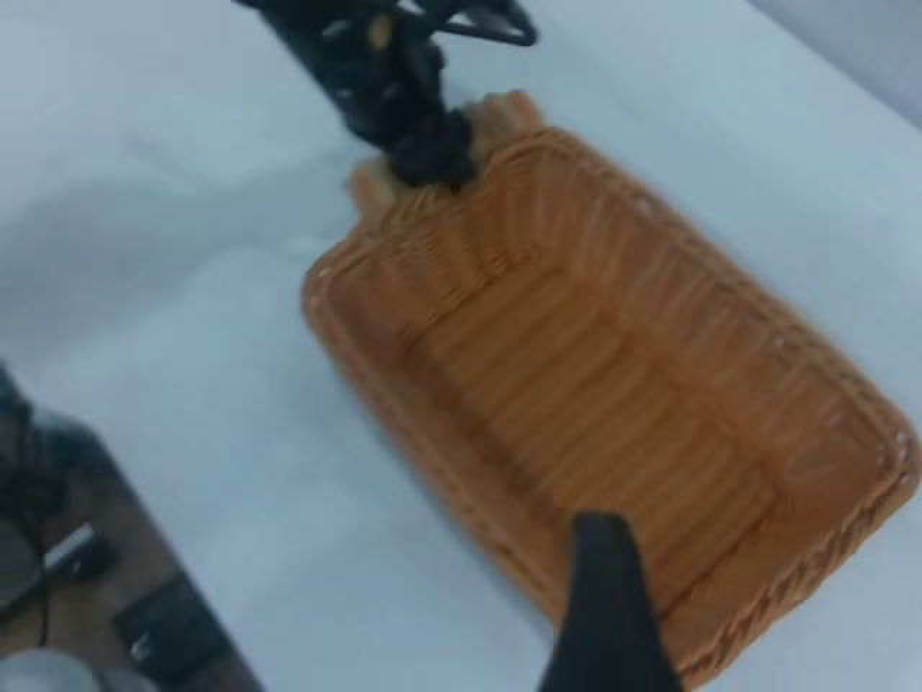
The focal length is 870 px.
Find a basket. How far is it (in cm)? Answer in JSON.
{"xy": [555, 346], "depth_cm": 54.7}
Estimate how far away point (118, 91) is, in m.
0.68
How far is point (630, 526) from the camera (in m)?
0.50
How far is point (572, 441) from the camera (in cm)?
52.0
